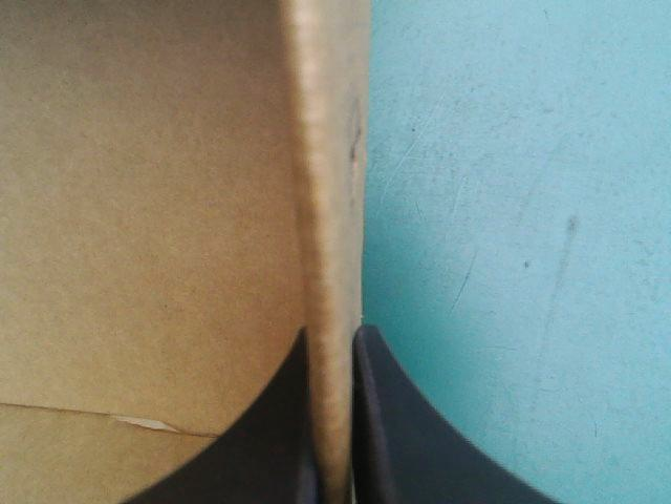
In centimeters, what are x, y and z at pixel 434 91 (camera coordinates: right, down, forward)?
(6.9, -9.3, 35.7)

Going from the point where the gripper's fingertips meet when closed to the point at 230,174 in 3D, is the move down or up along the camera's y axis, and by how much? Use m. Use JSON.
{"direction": "up", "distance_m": 0.049}

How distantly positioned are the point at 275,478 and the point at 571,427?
0.300 m

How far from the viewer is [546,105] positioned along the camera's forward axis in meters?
0.341

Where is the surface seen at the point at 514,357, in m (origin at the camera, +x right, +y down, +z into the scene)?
(0.111, 0.080, 0.321)

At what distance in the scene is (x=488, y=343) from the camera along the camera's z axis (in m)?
0.325

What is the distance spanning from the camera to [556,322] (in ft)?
1.050

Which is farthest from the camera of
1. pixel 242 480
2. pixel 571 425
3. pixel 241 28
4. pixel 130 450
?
pixel 571 425

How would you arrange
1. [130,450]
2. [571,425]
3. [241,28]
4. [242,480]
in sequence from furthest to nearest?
[571,425]
[130,450]
[241,28]
[242,480]

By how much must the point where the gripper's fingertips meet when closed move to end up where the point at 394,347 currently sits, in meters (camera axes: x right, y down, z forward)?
(0.038, 0.045, 0.213)

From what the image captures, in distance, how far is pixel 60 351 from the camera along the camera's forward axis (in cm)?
19.4

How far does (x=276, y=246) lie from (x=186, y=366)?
59 mm

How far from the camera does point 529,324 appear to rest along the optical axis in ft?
1.059

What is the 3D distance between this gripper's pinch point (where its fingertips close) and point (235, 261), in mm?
66

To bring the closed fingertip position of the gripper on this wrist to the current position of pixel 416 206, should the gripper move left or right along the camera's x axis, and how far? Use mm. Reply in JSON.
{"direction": "right", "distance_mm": 54}

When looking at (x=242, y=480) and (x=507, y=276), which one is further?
(x=507, y=276)

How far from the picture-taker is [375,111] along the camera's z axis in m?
0.363

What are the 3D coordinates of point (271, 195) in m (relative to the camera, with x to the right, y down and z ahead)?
(-0.020, -0.010, 0.165)

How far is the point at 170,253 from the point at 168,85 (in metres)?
0.055

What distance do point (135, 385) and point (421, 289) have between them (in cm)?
19.6

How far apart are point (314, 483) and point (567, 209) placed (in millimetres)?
307

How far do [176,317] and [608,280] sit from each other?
26.0 centimetres

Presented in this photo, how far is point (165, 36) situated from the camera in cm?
15.5

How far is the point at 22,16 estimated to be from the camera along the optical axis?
0.165 metres

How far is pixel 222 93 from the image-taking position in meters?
0.158

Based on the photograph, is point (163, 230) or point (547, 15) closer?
point (163, 230)

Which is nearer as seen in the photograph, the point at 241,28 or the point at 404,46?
the point at 241,28
